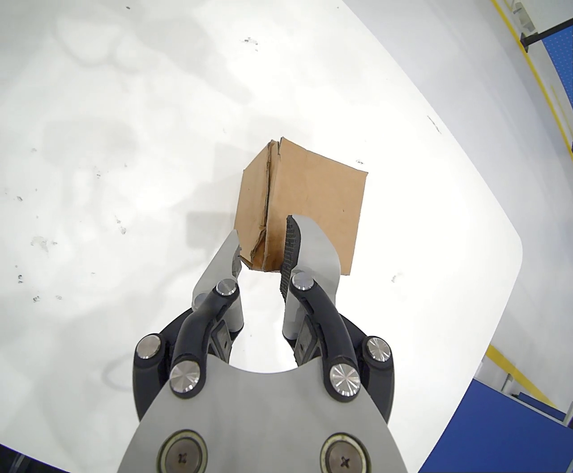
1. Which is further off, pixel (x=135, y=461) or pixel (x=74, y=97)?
Pixel (x=74, y=97).
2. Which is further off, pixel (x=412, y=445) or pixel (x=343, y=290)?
Pixel (x=412, y=445).
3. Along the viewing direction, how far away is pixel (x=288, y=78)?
8.8 in.
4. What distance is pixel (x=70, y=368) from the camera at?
7.2 in.
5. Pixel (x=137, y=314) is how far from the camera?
7.7 in.
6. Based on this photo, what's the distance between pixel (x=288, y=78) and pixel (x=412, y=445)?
22.0 in.
